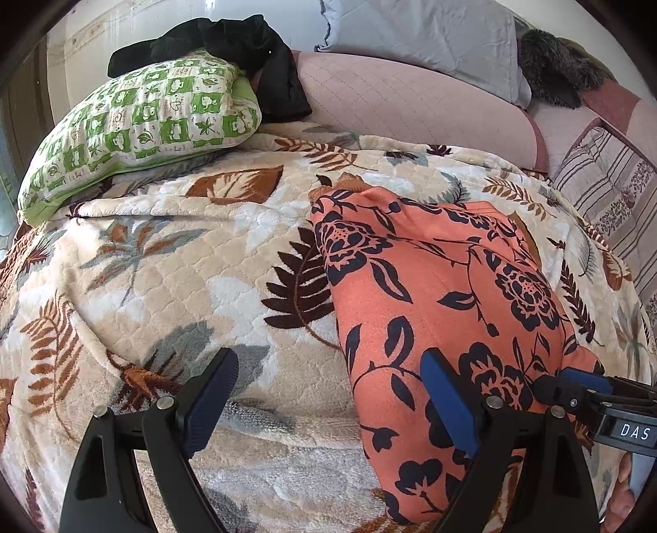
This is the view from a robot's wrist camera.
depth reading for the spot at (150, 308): 6.9 inches
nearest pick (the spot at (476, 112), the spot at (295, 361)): the spot at (295, 361)
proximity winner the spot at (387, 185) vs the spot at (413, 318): the spot at (413, 318)
